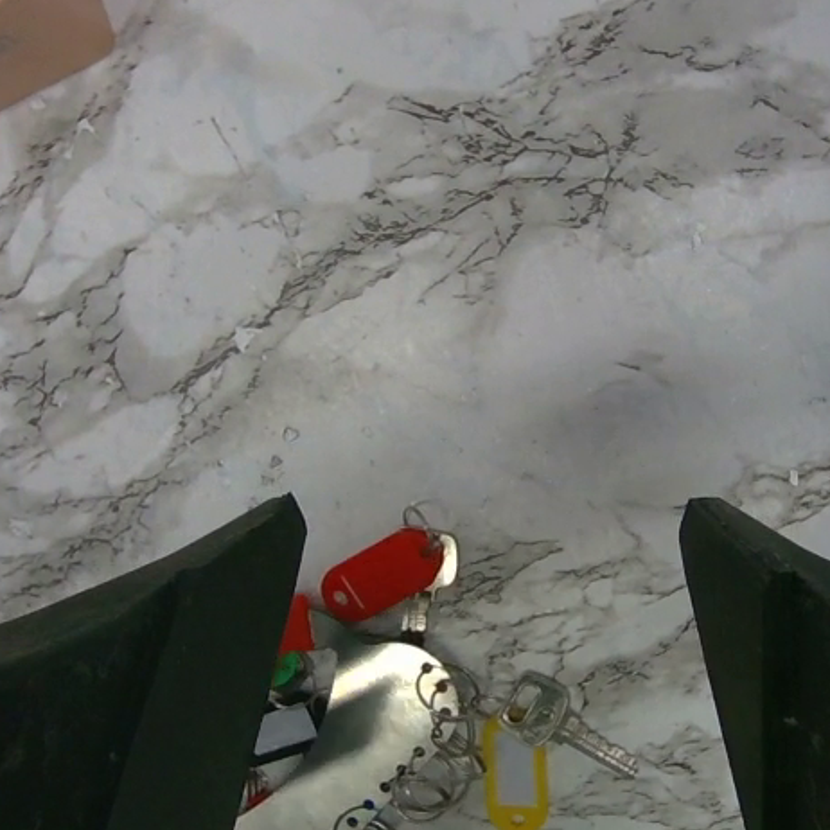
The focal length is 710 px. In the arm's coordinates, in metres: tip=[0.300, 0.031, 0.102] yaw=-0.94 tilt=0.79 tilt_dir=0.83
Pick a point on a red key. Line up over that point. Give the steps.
Red key: pixel (394, 568)
Spot straight below the gripper: (547, 450)
Offset right in the picture ≈ -0.052 m
Offset up in the picture ≈ -0.041 m
Picture right, in the arm's axes = (cos(yaw), sin(yaw)) = (cos(-0.94), sin(-0.94)) = (0.590, -0.808)
Picture up, in the arm's axes = (-sin(yaw), cos(yaw)) = (0.808, 0.590)
Move = offset right × picture right + offset up × picture up = -0.052 × (0.590, -0.808) + (-0.041) × (0.808, 0.590) = (-0.064, 0.018) m
Goal = tip + move = (0.300, 0.031) + (-0.064, 0.018) = (0.236, 0.049) m
Length of the move = √((-0.064)² + 0.018²) = 0.066 m
Lined up before the move (within 0.02 m)? 0.066 ≥ 0.02, so no
